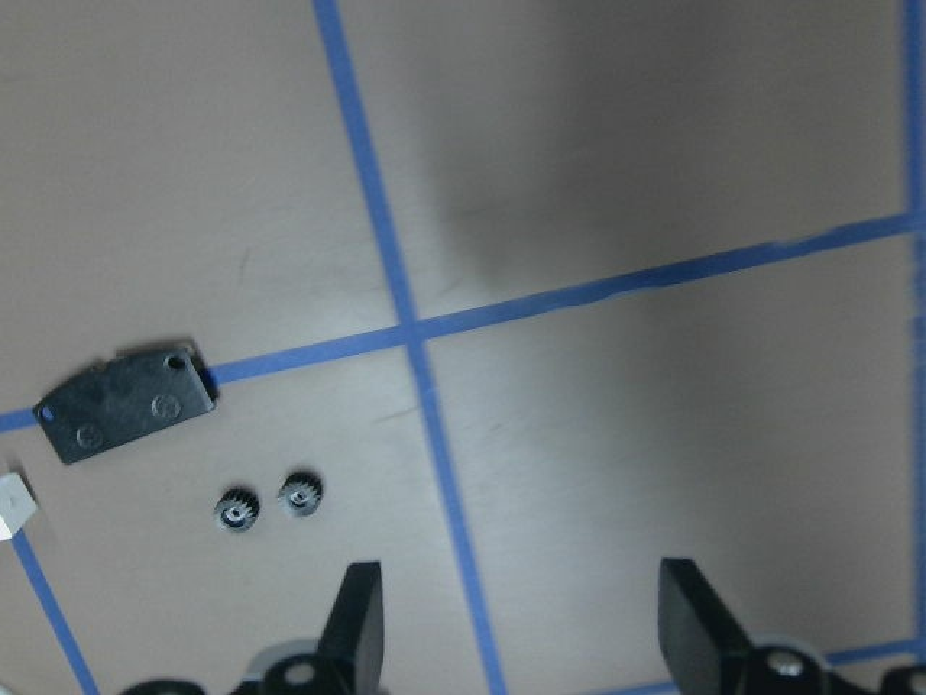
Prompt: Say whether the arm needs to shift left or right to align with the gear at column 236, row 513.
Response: Left, that's it.

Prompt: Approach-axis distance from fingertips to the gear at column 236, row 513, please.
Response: About 19.5 centimetres, forward only.

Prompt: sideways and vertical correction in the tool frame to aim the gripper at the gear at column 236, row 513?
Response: You'd move 13.6 centimetres to the left and 5.1 centimetres down.

